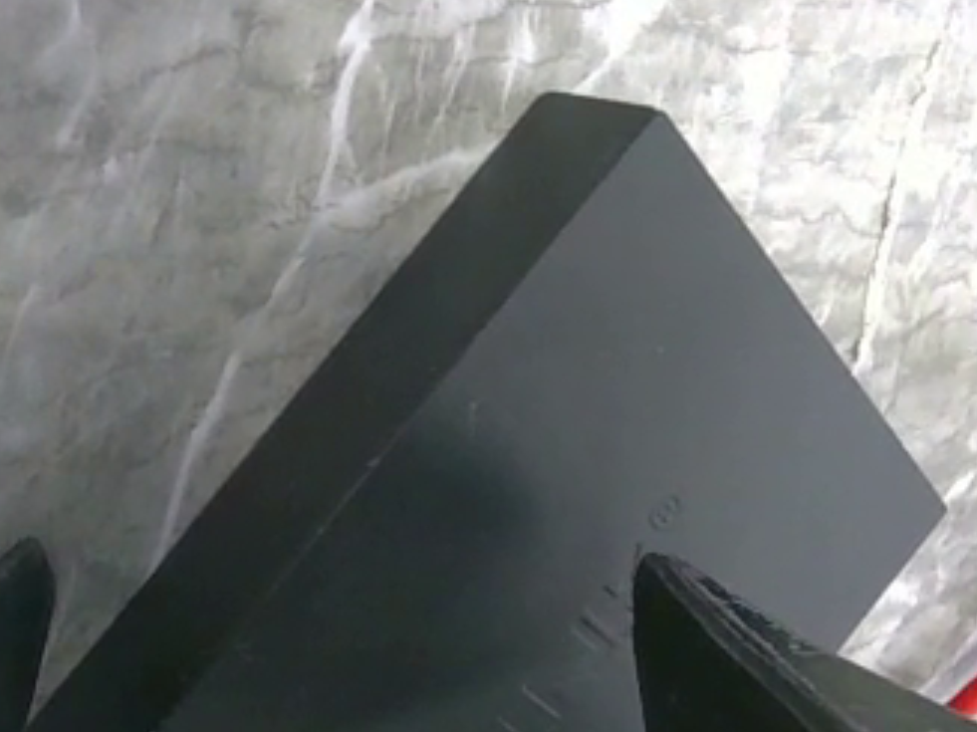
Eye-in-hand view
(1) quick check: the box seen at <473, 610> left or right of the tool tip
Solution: right
